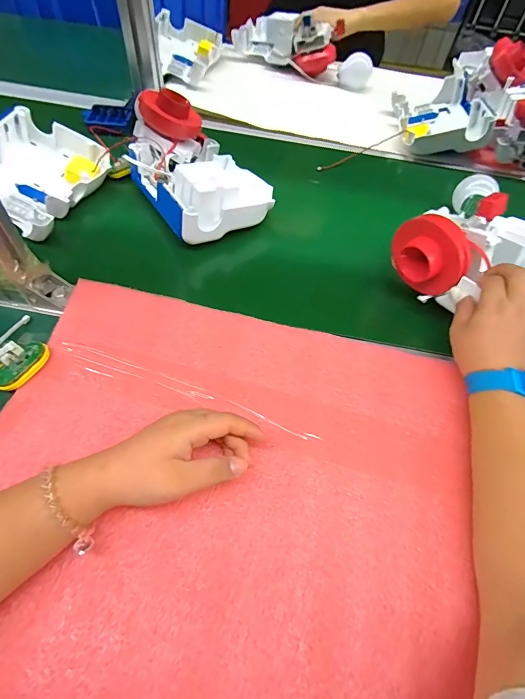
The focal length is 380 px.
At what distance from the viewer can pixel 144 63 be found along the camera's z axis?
59.4 cm

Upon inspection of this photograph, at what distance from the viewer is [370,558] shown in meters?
0.31

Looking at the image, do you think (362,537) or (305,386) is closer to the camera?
(362,537)

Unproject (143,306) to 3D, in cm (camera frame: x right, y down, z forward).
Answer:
(-13.2, -4.8, 42.5)

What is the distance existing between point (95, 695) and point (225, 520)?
131 mm

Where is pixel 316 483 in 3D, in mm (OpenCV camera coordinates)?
(47, 117, 338)

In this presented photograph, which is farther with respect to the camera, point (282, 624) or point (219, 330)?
point (219, 330)

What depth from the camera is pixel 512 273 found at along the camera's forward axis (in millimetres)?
358

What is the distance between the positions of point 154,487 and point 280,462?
4.60 inches

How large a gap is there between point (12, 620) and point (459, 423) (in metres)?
0.40

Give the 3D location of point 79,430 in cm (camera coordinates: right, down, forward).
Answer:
(-16.4, 7.2, 34.5)

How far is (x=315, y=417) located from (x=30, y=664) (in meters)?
0.27

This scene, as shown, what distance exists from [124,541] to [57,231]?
39.8cm

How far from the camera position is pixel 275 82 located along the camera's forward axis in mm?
793

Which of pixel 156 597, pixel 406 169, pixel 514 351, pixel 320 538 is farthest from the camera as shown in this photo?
pixel 406 169

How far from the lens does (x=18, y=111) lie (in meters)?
0.51

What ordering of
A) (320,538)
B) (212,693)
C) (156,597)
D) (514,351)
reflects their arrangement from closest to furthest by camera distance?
(212,693)
(156,597)
(320,538)
(514,351)

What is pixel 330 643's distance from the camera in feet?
0.91

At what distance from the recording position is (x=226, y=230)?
1.610 feet

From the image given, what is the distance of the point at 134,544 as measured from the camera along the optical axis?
0.30m

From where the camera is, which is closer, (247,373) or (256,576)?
(256,576)

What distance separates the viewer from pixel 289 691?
0.26 meters

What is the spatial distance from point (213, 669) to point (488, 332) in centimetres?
34.5
